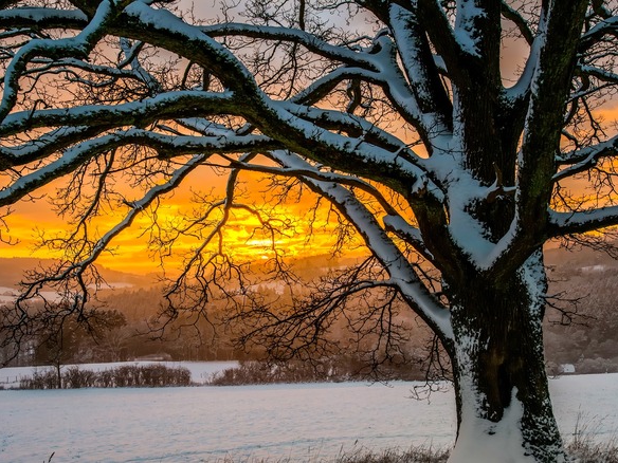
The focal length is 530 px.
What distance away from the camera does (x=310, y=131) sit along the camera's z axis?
163 inches

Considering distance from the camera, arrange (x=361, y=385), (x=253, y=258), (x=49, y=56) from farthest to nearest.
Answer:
(x=361, y=385)
(x=253, y=258)
(x=49, y=56)

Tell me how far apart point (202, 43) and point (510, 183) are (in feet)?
11.3

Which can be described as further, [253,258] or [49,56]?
[253,258]

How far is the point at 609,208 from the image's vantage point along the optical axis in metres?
4.11

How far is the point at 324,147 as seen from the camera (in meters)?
4.17

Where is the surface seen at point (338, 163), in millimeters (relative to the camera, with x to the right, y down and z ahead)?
(231, -545, 4247)

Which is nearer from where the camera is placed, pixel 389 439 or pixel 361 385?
pixel 389 439

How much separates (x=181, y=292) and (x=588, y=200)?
6005mm

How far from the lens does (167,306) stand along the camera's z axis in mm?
7956

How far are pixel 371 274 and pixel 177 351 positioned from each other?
70488 mm

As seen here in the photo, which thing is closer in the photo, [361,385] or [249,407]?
[249,407]

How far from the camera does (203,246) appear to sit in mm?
8048

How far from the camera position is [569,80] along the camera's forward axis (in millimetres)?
3161

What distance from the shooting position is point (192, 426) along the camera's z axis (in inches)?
1095

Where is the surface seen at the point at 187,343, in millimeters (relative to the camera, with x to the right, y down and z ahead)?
(-15771, 14512, 69124)

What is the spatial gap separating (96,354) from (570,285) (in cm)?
6405

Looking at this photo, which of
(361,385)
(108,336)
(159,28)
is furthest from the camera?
(108,336)

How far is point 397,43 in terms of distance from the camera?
236 inches

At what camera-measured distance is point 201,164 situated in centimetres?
572

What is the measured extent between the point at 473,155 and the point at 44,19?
4.01 meters

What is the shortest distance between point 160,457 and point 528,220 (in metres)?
19.6

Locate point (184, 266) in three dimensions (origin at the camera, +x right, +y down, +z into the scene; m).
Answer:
(-1.86, 0.53, 7.96)
